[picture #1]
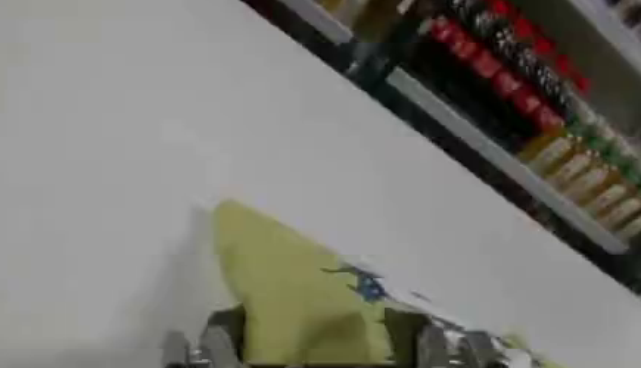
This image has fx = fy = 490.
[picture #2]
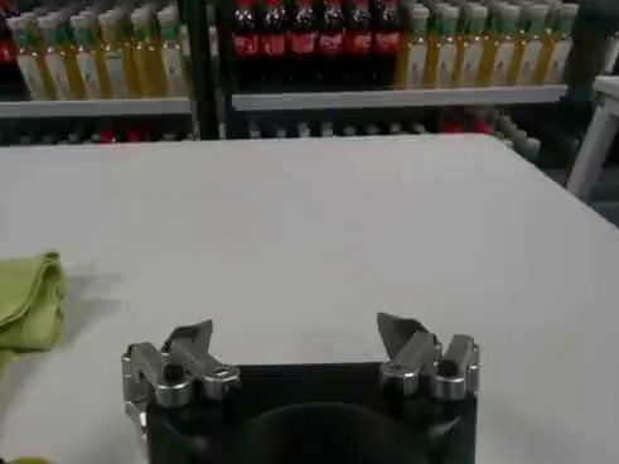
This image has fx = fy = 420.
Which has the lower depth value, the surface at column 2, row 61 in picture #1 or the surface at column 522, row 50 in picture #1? The surface at column 2, row 61 in picture #1.
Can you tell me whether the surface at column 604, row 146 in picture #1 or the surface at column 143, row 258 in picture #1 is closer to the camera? The surface at column 143, row 258 in picture #1.
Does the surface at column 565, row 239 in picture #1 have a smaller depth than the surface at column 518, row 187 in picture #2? No.
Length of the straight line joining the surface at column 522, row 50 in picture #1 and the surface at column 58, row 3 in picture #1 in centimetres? 105.2 centimetres.
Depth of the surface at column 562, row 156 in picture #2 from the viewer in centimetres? 125.2 centimetres.
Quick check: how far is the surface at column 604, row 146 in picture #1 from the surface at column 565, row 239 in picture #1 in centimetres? 44.7 centimetres.
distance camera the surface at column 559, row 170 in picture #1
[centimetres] 128.1 centimetres.
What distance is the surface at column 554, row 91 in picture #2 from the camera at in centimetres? 115.0 centimetres.
